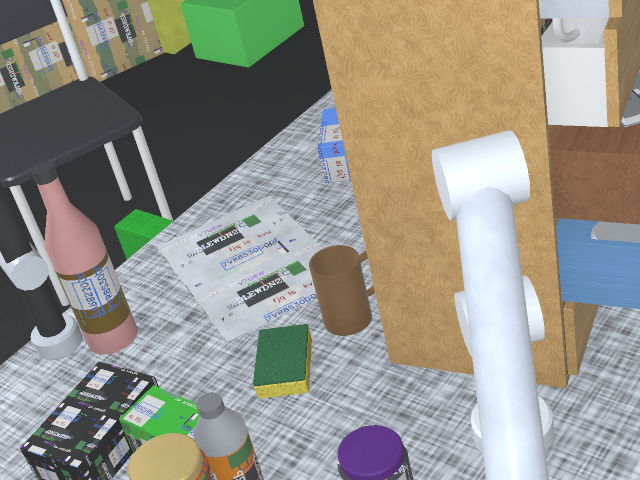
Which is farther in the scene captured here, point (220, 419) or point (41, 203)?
point (41, 203)

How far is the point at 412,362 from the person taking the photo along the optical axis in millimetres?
1366

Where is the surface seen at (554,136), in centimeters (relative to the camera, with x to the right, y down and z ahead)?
(28.7, -12.7, 127.7)

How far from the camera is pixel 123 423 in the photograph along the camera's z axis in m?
1.290

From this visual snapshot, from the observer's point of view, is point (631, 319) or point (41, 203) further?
point (41, 203)

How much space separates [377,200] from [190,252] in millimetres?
541

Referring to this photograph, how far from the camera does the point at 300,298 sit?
1528mm

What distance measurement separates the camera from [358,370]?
138.4 cm

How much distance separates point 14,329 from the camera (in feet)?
10.039

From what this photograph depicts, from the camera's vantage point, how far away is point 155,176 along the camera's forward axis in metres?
3.085

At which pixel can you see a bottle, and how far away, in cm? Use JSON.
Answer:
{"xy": [225, 440], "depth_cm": 118.0}

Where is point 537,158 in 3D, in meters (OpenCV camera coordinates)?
(0.228, -0.086, 1.094)

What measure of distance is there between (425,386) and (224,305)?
1.187 ft

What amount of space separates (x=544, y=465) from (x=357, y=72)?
45.2 cm

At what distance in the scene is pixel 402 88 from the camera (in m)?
1.105

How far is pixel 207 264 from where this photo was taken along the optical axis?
1642mm

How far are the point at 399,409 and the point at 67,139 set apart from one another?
1.897 meters

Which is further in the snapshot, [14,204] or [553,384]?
[14,204]
